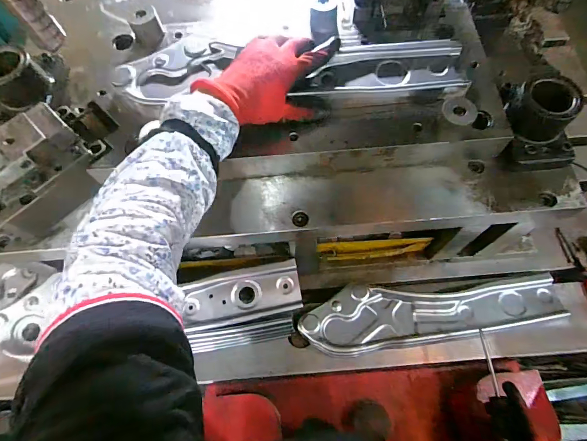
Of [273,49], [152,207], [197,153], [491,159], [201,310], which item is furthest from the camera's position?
[201,310]

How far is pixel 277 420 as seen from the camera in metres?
0.536

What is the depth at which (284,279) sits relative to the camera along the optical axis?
550 millimetres

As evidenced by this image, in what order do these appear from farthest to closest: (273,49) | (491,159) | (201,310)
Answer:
(201,310), (491,159), (273,49)

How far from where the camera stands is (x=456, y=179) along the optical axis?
462mm

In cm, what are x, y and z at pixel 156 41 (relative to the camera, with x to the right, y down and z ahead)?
(-19.6, -25.7, 52.1)

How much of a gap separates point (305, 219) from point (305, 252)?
0.680 ft

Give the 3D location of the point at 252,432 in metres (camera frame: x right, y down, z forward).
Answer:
(-0.061, 0.314, 0.534)

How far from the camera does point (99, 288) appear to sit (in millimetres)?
247

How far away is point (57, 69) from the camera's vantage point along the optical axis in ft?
1.883

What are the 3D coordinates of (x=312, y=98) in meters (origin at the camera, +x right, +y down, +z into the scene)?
(0.024, -0.149, 0.436)

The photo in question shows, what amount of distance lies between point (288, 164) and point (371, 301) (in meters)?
0.285

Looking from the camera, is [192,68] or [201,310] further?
[201,310]

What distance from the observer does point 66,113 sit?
48.6cm

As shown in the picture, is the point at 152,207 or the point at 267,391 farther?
the point at 267,391

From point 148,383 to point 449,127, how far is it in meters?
0.419

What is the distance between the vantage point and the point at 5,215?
436 millimetres

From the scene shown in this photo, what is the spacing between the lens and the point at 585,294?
630 mm

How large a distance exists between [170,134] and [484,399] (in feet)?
1.795

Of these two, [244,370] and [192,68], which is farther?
[244,370]

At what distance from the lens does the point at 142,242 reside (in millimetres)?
274

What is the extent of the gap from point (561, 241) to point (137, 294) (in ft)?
2.583

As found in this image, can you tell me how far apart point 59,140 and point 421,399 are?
69.3 cm
